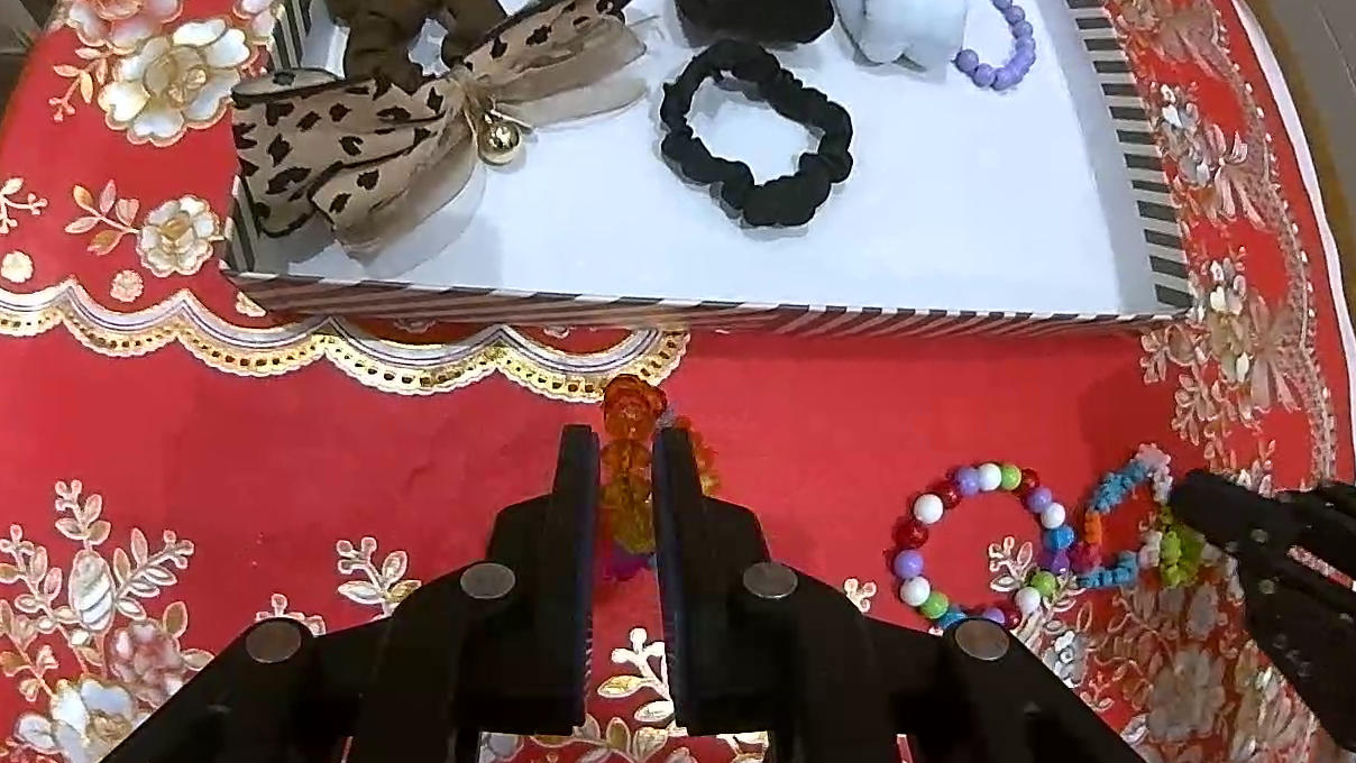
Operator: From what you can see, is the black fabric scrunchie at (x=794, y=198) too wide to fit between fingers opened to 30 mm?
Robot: yes
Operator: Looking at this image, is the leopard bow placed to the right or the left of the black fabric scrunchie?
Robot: left
